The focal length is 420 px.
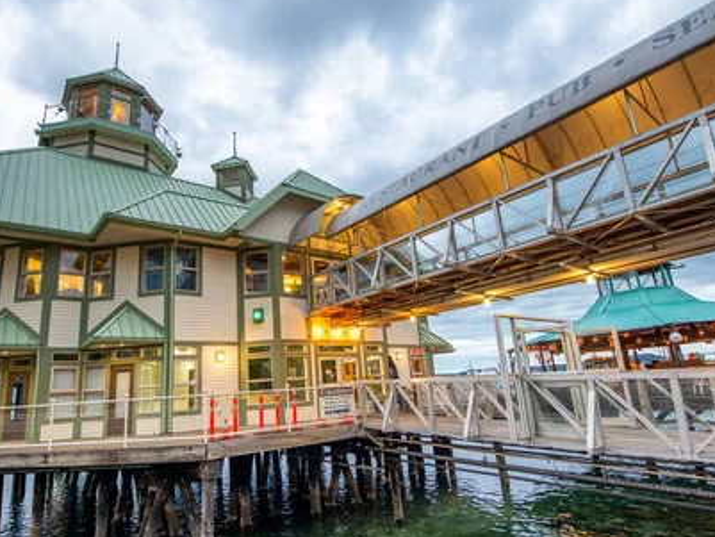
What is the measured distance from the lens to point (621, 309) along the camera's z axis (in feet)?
65.0

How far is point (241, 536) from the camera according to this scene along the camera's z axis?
11.7 m

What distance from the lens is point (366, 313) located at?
1600 centimetres

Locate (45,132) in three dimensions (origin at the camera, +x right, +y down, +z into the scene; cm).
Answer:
(-1431, -618, 1827)

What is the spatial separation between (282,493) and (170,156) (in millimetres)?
17089

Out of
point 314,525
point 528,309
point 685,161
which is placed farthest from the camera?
point 528,309

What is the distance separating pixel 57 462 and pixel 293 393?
6985 millimetres

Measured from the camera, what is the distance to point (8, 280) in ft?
43.4

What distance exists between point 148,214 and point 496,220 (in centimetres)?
1067

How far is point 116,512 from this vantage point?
13123mm

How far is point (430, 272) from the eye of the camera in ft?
38.6

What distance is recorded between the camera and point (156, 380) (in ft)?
43.7

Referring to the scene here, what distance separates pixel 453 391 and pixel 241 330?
7.73 m

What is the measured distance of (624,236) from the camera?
30.8 ft

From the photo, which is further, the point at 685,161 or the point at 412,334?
the point at 412,334

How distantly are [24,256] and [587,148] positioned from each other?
17655mm

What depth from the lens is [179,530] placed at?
11635 millimetres

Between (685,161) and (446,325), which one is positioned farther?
(446,325)

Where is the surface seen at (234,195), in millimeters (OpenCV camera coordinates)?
(-6731, -3905, 22420)

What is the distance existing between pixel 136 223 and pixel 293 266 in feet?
19.4

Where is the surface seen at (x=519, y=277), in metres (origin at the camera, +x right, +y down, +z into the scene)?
(4.28, 0.28, 11.79)

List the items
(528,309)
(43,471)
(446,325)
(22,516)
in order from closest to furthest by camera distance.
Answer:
(43,471) → (22,516) → (446,325) → (528,309)

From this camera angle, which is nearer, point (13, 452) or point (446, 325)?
point (13, 452)
